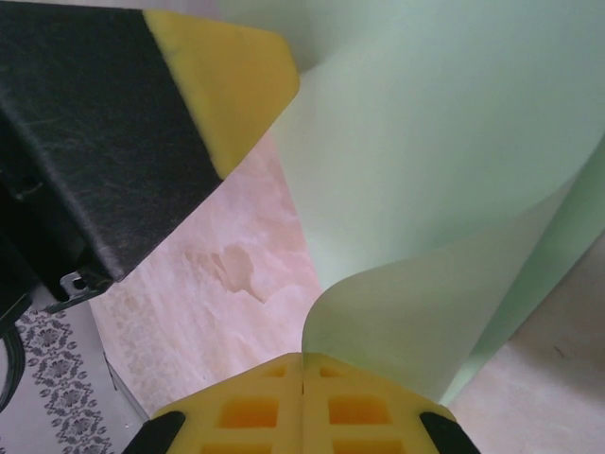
Q1. What depth does the camera see the sheet at (x=444, y=142) at in cm? Just the number.
A1. 8.6

Q2. From the camera, how far is point (x=516, y=86) in cm? Just the number.
A2. 7.3

Q3. Need depth of point (x=349, y=204) from the camera. Report lengths in cm. Just the number.
A3. 11.4

Q4. i need the depth for point (x=296, y=50)
Report lengths in cm. Just the number.
A4. 11.2

Q5. How far is point (x=219, y=323) beyond point (x=212, y=149) as seen from the camera in cm? Just the number.
A5. 14.0

Q6. Is point (x=502, y=84) at a shallower depth than point (x=22, y=95)? Reply YES or NO.
A6. NO

Q7. Tell me the distance between the sheet at (x=444, y=142) and point (x=349, y=204). Report lengths in cm. Just the number.
A7. 3.6

